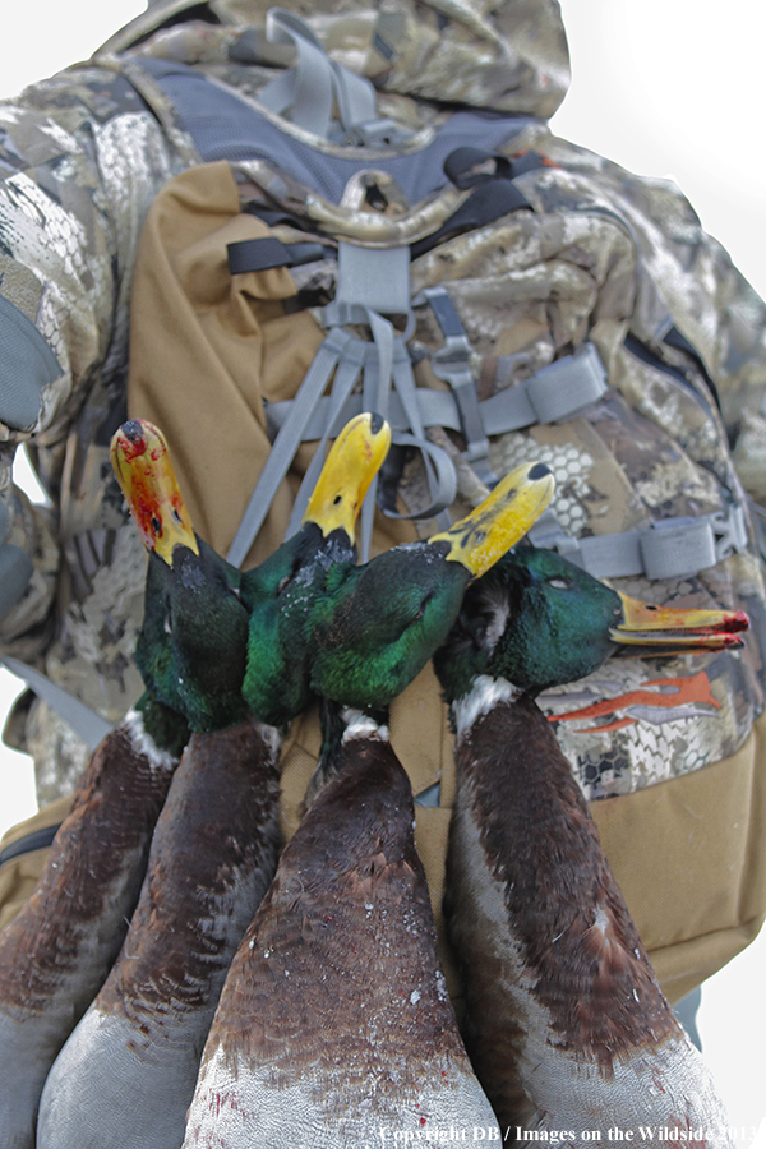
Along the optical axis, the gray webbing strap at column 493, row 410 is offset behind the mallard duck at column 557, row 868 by 125 mm.
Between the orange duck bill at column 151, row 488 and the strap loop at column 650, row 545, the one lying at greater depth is the strap loop.
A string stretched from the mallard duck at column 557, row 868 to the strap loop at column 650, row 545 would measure 195 mm.
